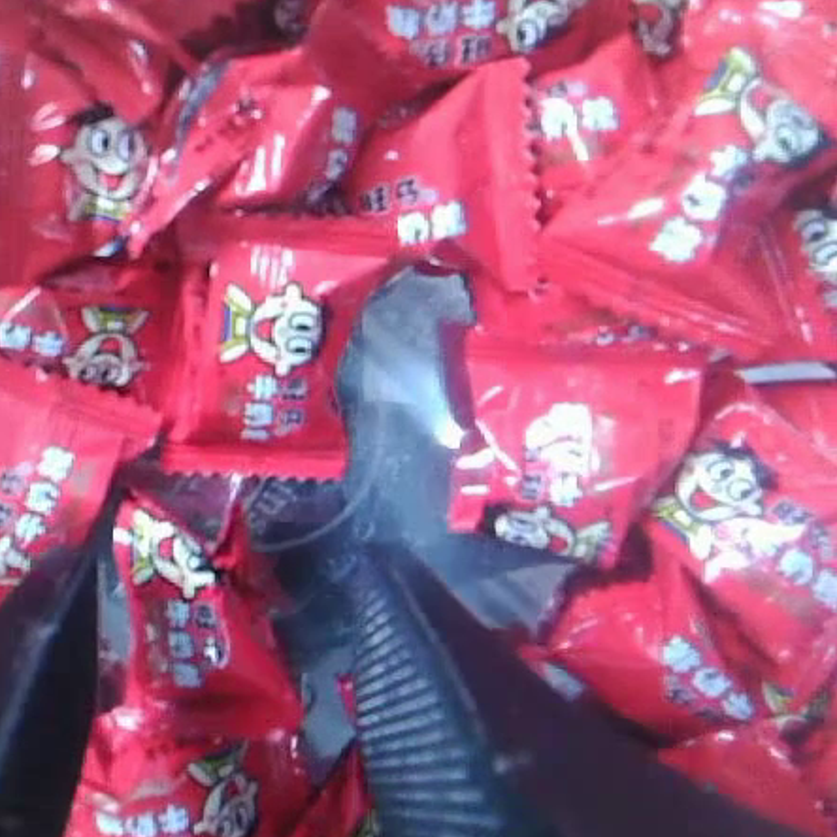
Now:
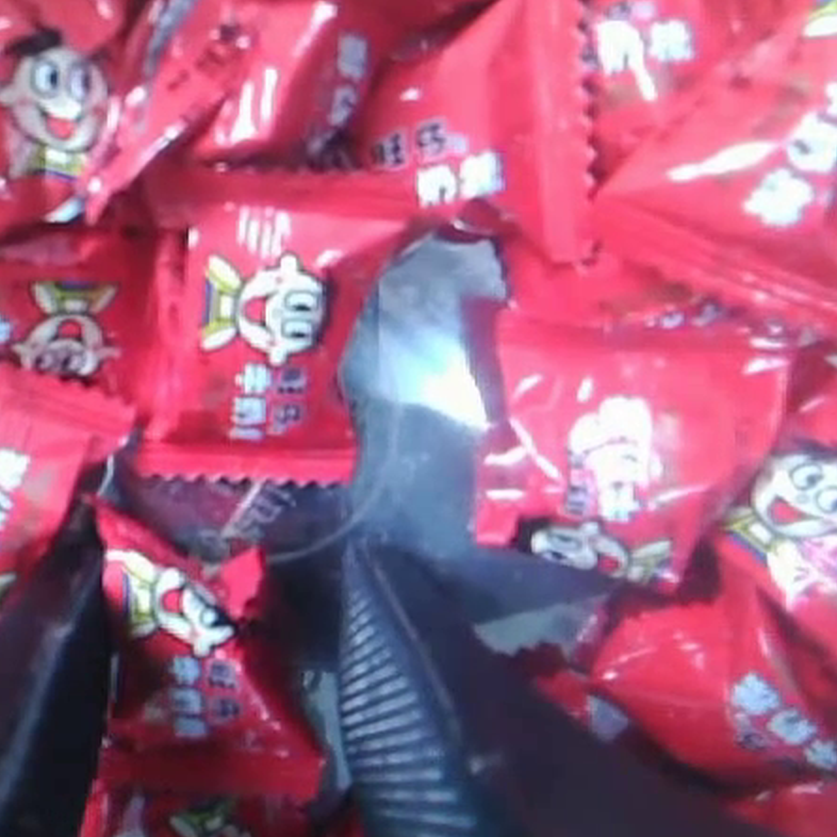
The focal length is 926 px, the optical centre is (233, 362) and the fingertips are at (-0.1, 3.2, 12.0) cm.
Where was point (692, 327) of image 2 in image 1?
[622, 344]
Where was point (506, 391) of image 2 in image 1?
[473, 399]
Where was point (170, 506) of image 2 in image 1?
[190, 499]
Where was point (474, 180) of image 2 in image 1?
[442, 224]
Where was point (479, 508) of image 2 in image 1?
[453, 501]
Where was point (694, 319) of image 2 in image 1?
[623, 338]
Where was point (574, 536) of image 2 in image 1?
[529, 519]
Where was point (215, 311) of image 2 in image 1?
[232, 330]
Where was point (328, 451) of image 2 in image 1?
[325, 451]
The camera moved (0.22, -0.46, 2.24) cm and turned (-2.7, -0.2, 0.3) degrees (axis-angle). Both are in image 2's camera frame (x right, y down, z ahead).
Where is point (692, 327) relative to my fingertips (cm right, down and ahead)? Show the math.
In image 1: (622, 344)
Lens distortion: small
Without the rotation = (622, 344) rotated by (2.7, 0.2, -0.3) degrees = (626, 298)
Shift in x = 626 − 692 = -66 px
Pixels from centre = 626 − 233 = 393 px
Depth = (focal length × move right − pixels from centre × move ahead) / shift = (926 × 0.22 − 393 × 2.24) / (-66) = (203.72 − 880.32) / (-66) = -676.6 / (-66) = 10.3 cm
Right of the camera = (x − centre x) × depth / focal length = (692 − 233) × 10.3 / 926 = 5.1 cm
Down from the camera = (y − centre y) × depth / focal length = (327 − 362) × 10.3 / 926 = -0.4 cm
From the fingertips = (right, down, depth) − fingertips = (5.1, -0.4, 10.3) − (-0.1, 3.2, 12.0) = (5.2, -3.6, -1.7) cm
Would the fingertips close on that exact spot? no
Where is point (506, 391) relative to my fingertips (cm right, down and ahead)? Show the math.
In image 1: (473, 399)
Lens distortion: small
Without the rotation = (473, 399) rotated by (2.7, 0.2, -0.3) degrees = (476, 354)
Shift in y = 354 − 391 = -37 px
Pixels from centre = 354 − 362 = -8 px
Depth = (focal length × move down − pixels from centre × move ahead) / shift = (926 × (-0.46) − (-8) × 2.24) / (-37) = (-425.96 − (-17.92)) / (-37) = -408.04 / (-37) = 11.0 cm
Right of the camera = (x − centre x) × depth / focal length = (506 − 233) × 11.0 / 926 = 3.2 cm
Down from the camera = (y − centre y) × depth / focal length = (391 − 362) × 11.0 / 926 = 0.3 cm
From the fingertips = (right, down, depth) − fingertips = (3.2, 0.3, 11.0) − (-0.1, 3.2, 12.0) = (3.3, -2.9, -1.0) cm
Would the fingertips close on that exact spot? no
